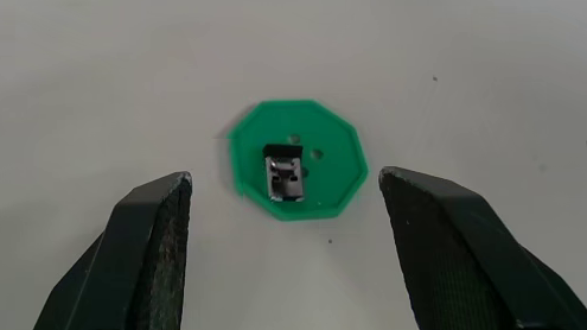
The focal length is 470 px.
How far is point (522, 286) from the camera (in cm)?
6.1
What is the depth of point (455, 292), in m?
0.069
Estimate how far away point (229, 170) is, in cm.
16.1
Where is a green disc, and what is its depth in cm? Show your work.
Pixel: (333, 165)
Opposite edges: (241, 121), (352, 196)
Apparent size = sqrt((352 - 241)^2 + (196 - 121)^2) = 134 px
Real size ≈ 4.7 cm
Distance = focal length * real size / apparent size = 470 * 4.7 / 134 = 16.5 cm
